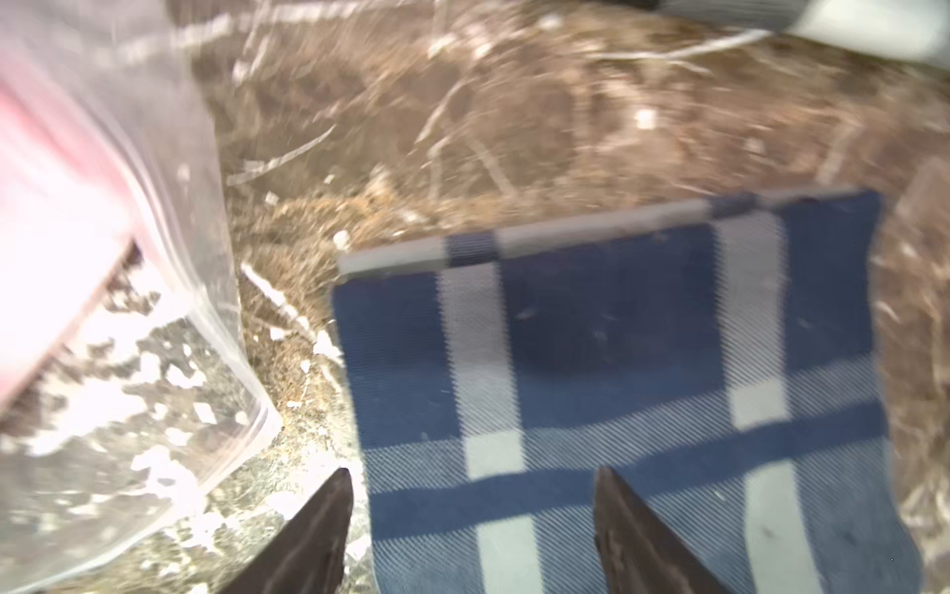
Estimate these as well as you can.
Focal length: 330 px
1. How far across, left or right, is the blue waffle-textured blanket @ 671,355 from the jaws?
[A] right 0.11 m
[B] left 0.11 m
[A]
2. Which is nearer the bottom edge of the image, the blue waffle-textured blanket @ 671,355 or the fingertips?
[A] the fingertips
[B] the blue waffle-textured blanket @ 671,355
[A]
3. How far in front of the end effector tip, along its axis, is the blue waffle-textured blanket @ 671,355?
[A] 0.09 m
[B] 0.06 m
[A]
